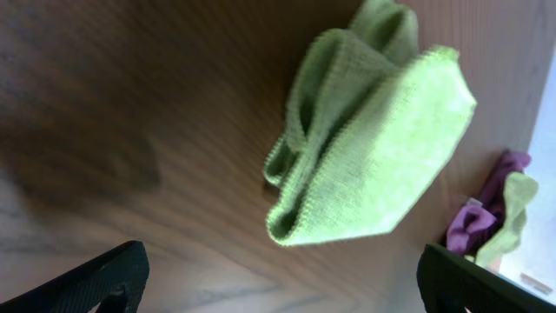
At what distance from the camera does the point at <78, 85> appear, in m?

0.090 m.

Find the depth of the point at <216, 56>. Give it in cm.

11.5 cm.

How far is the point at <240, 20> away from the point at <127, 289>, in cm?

10.5 cm.

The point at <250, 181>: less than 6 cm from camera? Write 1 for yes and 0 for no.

0

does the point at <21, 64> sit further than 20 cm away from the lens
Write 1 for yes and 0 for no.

0

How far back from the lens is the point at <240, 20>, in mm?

116 mm.

